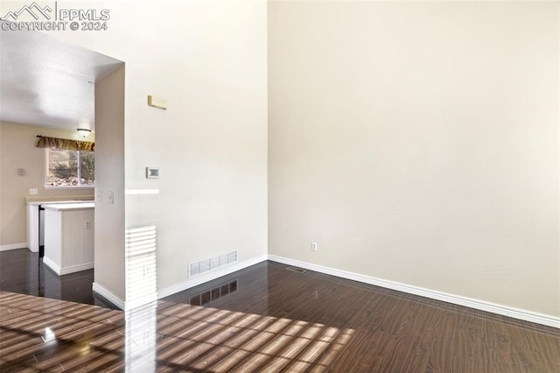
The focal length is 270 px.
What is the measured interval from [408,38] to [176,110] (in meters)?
2.90

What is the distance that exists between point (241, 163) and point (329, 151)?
52.7 inches

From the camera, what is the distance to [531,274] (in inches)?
103

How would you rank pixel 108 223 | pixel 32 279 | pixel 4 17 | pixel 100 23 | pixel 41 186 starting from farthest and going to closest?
pixel 41 186
pixel 32 279
pixel 108 223
pixel 100 23
pixel 4 17

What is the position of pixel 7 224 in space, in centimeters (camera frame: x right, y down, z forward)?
(-517, 72, 509)

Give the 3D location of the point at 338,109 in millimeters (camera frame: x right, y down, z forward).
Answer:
(821, -1093, 3781)

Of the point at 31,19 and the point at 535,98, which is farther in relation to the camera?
the point at 535,98

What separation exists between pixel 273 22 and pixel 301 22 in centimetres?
60

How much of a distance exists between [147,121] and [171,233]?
1.29 meters

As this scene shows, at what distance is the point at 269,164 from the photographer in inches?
180

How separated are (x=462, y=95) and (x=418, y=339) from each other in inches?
98.6

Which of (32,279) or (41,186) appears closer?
(32,279)

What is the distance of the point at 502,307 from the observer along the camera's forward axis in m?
2.74

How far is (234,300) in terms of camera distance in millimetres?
3016

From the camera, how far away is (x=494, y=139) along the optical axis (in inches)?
108

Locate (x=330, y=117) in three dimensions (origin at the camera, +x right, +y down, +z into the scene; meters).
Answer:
(0.72, -0.99, 3.86)

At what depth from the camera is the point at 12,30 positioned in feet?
7.01

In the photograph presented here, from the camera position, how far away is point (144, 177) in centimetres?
288

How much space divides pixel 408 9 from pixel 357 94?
109cm

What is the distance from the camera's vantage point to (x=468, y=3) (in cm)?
285

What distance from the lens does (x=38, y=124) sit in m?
5.44

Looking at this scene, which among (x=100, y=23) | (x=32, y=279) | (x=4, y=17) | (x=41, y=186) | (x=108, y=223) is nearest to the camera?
(x=4, y=17)

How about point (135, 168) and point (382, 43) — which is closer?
point (135, 168)
